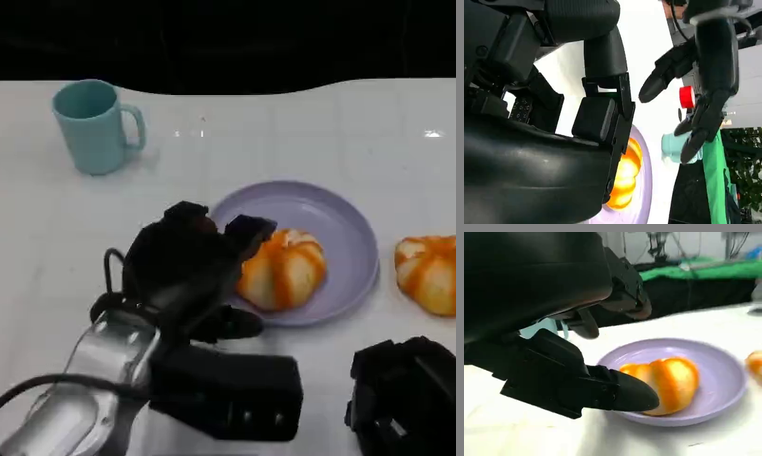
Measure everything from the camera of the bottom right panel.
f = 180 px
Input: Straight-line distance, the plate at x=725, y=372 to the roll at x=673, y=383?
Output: Estimated: 9.9 cm.
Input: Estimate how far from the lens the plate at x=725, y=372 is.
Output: Looks like 24.0 cm.
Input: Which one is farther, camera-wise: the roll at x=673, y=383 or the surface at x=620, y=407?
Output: It would be the roll at x=673, y=383.
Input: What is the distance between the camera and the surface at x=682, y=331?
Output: The camera is 42.0 cm from the surface at x=682, y=331.
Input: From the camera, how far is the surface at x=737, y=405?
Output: The surface at x=737, y=405 sits about 20.1 cm away.
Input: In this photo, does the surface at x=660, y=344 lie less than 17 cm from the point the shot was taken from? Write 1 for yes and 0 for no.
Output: 0
